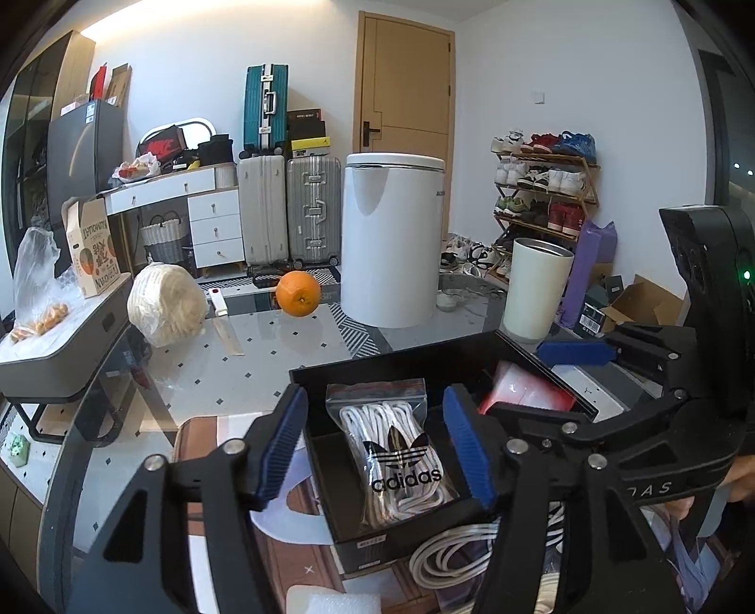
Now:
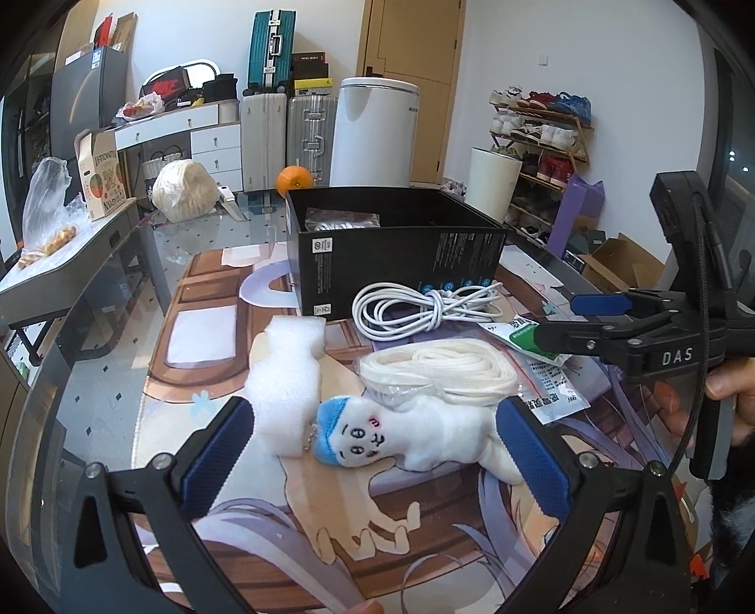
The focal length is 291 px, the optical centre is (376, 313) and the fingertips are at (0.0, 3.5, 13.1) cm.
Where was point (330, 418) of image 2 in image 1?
out of view
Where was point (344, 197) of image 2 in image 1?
[376, 367]
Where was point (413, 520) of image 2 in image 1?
out of view
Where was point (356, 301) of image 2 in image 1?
[416, 556]
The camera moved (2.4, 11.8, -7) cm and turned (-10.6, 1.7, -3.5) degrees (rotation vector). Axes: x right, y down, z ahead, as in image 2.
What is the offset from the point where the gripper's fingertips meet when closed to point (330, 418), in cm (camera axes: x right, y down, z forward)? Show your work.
Match in image 1: out of view, so can't triangulate
Estimated depth ≈ 12.5 cm
Right of the camera ≈ -2.1 cm
Down from the camera ≈ 4.8 cm
Offset = (right, down, depth) − fingertips = (-2.1, 4.8, 12.5) − (0.0, 3.5, 13.1) = (-2.1, 1.3, -0.6) cm
Is that point where the fingertips would close? maybe
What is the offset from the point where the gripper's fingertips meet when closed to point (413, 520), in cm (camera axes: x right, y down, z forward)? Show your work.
Match in image 1: out of view, so can't triangulate
Estimated depth ≈ 11.2 cm
Right of the camera ≈ 1.8 cm
Down from the camera ≈ 9.8 cm
Offset = (right, down, depth) − fingertips = (1.8, 9.8, 11.2) − (0.0, 3.5, 13.1) = (1.8, 6.3, -1.9) cm
Is that point where the fingertips would close? no
